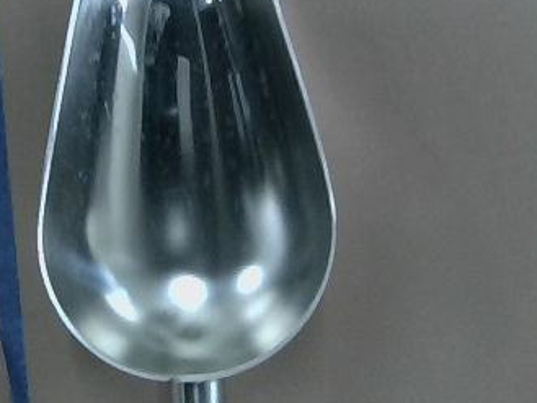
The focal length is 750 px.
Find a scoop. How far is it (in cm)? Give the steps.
Pixel: (188, 212)
Endpoints: (39, 242), (333, 242)
Span in the image = 333 - 39 = 294 px
Physical span ~ 10.6 cm
Distance from the camera = focal length * physical span / span in the image = 750 * 10.6 / 294 = 27.0 cm
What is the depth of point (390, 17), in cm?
28.1
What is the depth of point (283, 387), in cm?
28.5
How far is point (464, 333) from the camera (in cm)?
27.9
